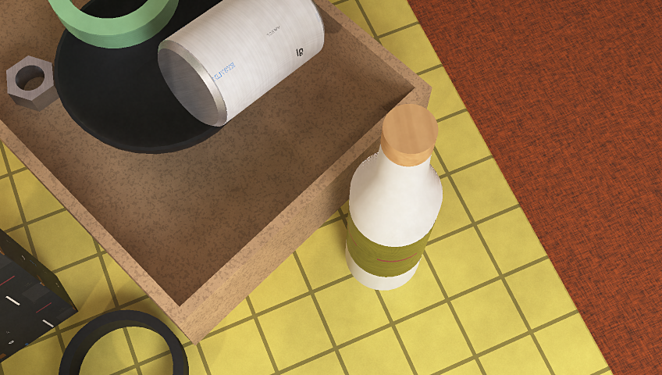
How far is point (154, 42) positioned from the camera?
0.70m

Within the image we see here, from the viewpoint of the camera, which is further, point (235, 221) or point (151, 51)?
point (151, 51)

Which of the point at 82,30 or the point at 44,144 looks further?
the point at 44,144

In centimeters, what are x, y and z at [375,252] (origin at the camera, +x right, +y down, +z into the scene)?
(3.0, 4.5, 54.3)

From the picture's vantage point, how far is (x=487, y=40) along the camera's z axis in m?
1.54

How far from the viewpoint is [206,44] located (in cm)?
55.3

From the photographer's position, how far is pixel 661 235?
4.582 feet

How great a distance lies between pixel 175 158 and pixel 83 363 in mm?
179

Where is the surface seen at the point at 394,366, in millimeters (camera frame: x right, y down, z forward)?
(49, 137, 608)

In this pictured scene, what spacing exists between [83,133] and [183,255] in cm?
14.2

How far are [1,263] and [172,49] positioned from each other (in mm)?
183

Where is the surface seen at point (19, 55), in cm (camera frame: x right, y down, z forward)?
(-27.6, -11.7, 70.4)

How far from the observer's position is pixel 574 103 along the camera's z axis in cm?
149.2

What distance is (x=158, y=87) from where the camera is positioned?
0.69 m

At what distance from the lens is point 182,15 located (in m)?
0.69

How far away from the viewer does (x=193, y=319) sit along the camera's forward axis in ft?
1.83

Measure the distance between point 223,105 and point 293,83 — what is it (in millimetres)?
144

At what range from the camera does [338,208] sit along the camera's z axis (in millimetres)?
653

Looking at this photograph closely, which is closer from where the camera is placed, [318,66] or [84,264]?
[84,264]

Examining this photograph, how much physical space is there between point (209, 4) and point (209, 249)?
21.1cm

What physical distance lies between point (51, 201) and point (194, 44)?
0.20 m
